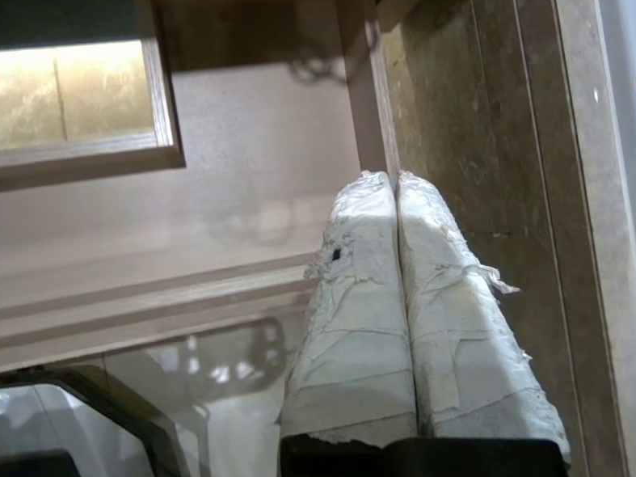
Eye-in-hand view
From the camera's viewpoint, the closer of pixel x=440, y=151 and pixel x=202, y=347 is pixel x=440, y=151.
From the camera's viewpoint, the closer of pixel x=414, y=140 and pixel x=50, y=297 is pixel x=50, y=297.
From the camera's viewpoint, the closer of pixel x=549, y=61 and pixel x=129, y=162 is pixel x=549, y=61.
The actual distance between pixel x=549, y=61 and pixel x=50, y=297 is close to 661 mm.
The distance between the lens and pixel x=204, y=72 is 728 mm.
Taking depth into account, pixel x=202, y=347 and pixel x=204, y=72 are 509 mm apart.
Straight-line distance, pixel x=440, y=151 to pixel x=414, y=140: 90 mm.
